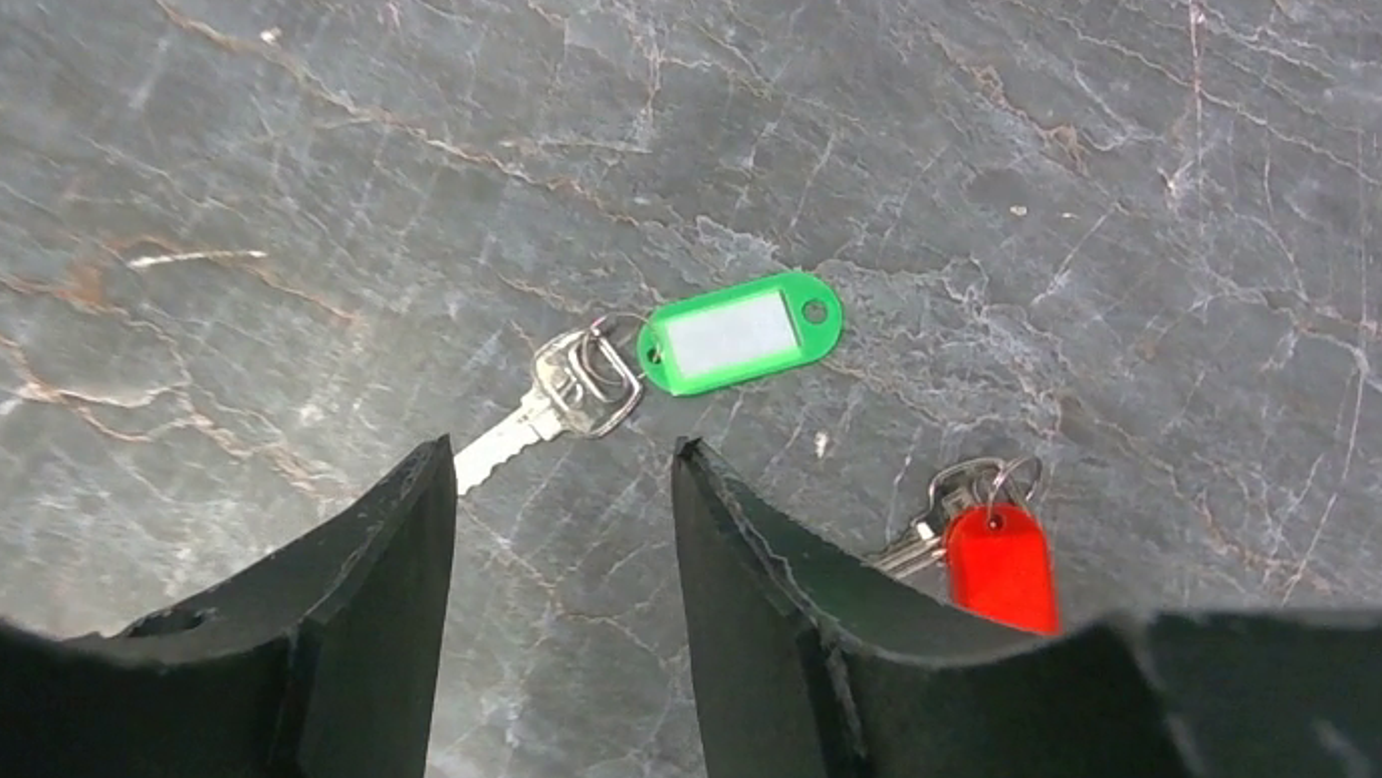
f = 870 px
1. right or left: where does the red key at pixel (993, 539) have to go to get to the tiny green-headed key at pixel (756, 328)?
left
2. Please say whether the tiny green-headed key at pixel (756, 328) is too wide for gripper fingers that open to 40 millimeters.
no
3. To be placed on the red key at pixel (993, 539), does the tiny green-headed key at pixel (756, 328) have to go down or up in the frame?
down
